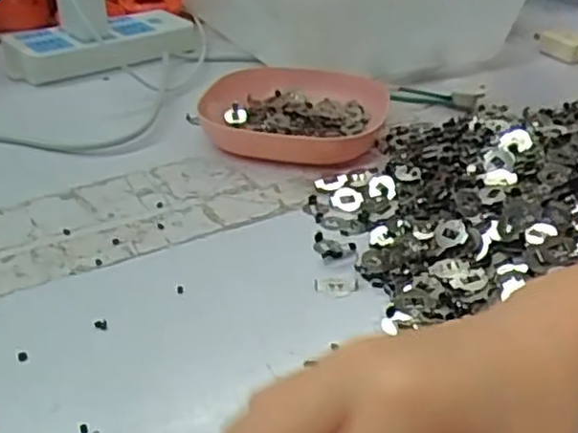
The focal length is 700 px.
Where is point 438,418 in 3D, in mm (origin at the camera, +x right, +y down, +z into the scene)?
(40, 53, 182)

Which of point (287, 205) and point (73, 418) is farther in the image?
point (287, 205)

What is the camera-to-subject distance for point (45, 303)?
0.346 meters

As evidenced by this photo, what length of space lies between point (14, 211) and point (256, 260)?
0.515 ft

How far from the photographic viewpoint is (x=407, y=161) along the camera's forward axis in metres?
0.460

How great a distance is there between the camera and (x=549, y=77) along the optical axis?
2.224 feet

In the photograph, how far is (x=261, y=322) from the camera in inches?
13.19

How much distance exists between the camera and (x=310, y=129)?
533mm

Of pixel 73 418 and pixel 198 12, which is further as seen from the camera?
pixel 198 12

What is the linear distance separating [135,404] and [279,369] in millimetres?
65

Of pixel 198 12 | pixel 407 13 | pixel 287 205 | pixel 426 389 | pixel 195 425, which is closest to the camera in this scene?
pixel 426 389

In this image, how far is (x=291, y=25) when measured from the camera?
1.867ft

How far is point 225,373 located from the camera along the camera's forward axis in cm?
30.8

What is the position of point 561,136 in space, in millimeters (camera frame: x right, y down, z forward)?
(173, -51, 444)

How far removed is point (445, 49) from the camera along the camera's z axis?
2.078 ft

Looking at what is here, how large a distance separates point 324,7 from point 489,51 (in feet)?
0.700

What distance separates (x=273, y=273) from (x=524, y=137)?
0.189 meters

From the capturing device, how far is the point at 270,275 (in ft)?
1.216

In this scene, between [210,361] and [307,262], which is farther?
[307,262]

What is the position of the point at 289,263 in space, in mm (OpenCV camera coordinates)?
(0, 26, 382)

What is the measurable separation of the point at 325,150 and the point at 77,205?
0.166m

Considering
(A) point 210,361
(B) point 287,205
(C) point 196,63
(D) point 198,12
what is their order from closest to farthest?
1. (A) point 210,361
2. (B) point 287,205
3. (C) point 196,63
4. (D) point 198,12

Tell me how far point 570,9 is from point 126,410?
0.813m
